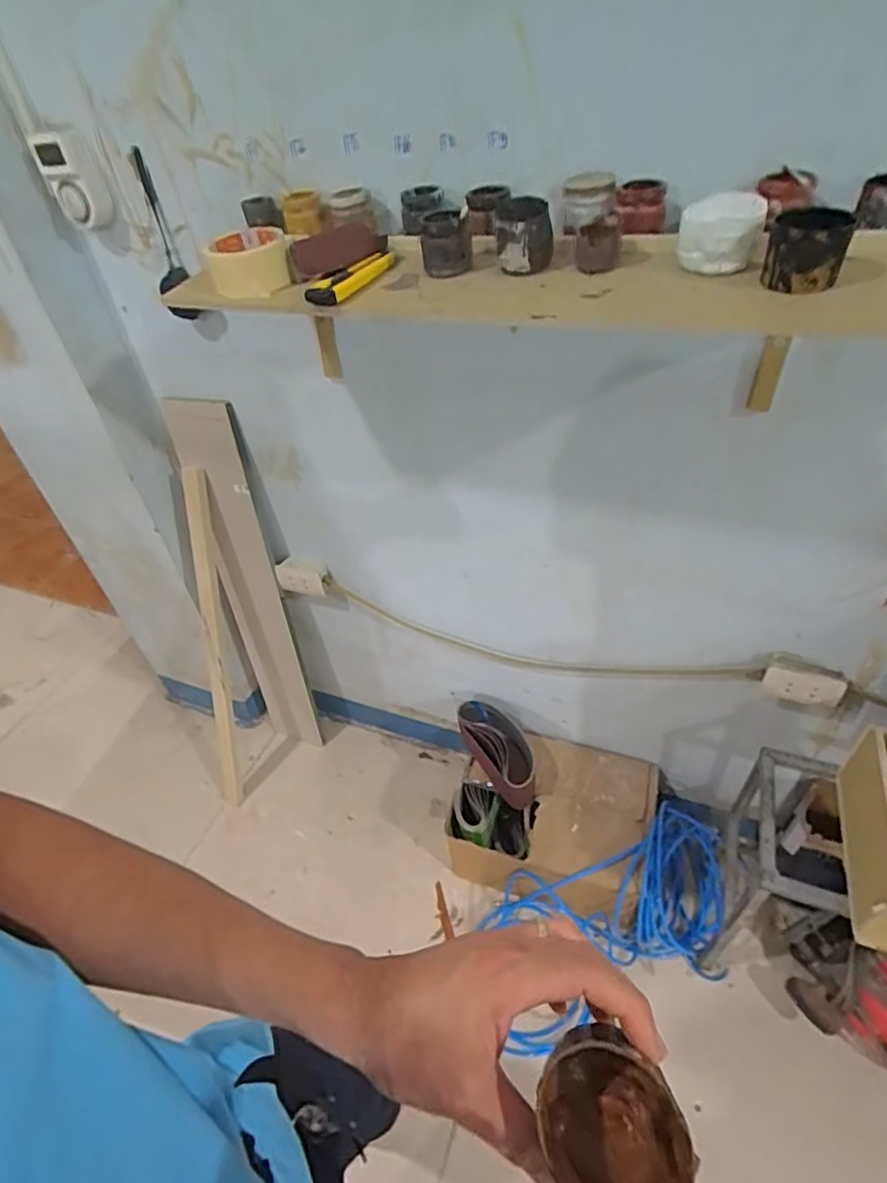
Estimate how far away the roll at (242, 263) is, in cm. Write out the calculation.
Edges: (205, 263), (288, 263)
Actual size: about 10.2 cm
Size in pixels = 288 - 205 = 83 px
Focal length: about 590 px
Depth = focal length * actual size / size in pixels = 590 * 10.2 / 83 = 72.5 cm
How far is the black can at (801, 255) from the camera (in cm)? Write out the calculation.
Edges: (765, 249), (848, 249)
Actual size: about 7.5 cm
Size in pixels = 848 - 765 = 83 px
Depth = focal length * actual size / size in pixels = 590 * 7.5 / 83 = 53.3 cm
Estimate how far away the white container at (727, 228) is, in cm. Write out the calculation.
Edges: (678, 231), (763, 231)
Actual size: about 8.4 cm
Size in pixels = 763 - 678 = 85 px
Depth = focal length * actual size / size in pixels = 590 * 8.4 / 85 = 58.3 cm
